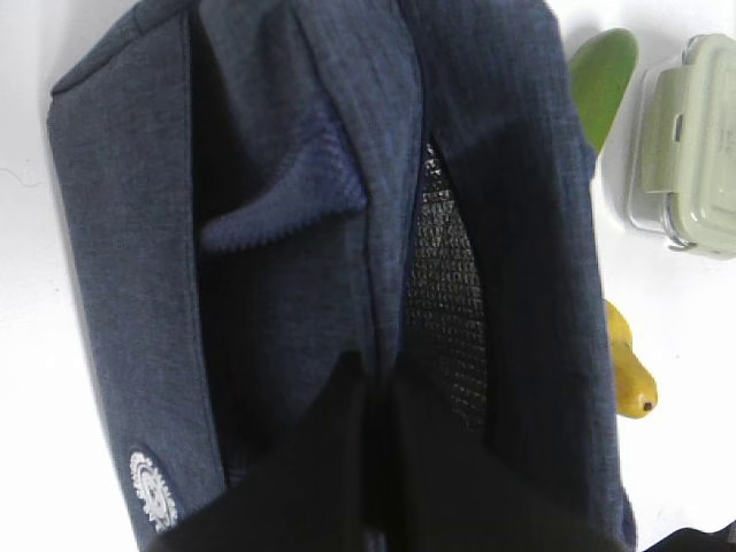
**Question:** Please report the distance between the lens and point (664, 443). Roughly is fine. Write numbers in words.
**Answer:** forty-four centimetres

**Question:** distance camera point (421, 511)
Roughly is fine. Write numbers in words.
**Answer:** six centimetres

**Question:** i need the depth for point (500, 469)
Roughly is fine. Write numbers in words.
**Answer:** eight centimetres

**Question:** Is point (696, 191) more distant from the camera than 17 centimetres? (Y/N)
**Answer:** Y

